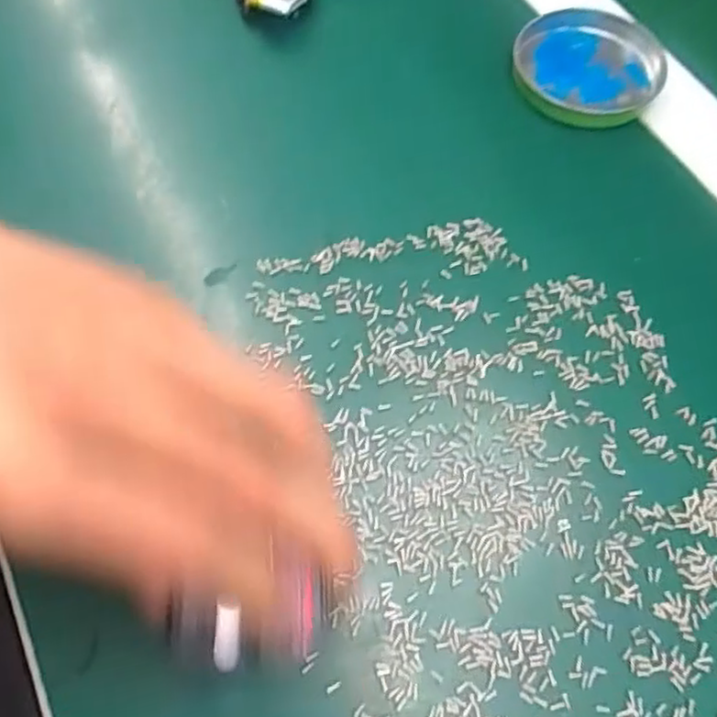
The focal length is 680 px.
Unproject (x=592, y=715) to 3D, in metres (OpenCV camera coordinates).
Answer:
(0.067, 0.102, 0.199)

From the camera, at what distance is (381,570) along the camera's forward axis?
215mm

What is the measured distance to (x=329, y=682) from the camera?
0.202 meters

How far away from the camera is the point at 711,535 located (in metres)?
0.223

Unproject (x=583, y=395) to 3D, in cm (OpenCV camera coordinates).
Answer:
(7.9, 1.3, 24.3)

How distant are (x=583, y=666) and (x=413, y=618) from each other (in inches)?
2.01

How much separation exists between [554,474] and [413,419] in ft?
0.163

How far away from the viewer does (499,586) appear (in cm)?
21.4

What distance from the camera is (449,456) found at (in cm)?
23.2

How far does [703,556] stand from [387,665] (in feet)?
0.347

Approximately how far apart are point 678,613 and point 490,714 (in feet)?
0.215

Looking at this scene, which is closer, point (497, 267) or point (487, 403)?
point (487, 403)

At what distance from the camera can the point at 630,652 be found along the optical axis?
0.207 m

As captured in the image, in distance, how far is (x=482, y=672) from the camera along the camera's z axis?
0.203m

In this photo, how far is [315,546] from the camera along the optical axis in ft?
0.587

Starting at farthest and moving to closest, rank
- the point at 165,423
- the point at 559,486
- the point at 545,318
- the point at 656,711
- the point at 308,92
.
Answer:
the point at 308,92, the point at 545,318, the point at 559,486, the point at 656,711, the point at 165,423

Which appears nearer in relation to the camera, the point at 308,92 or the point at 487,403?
the point at 487,403

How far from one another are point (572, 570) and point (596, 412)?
5.5 cm

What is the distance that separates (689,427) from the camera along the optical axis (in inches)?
9.39

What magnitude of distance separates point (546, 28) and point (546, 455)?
0.212 metres

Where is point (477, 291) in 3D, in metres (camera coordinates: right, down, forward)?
(0.045, -0.026, 0.261)

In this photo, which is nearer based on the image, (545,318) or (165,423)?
(165,423)

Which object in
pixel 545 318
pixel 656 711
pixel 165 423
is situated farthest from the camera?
pixel 545 318
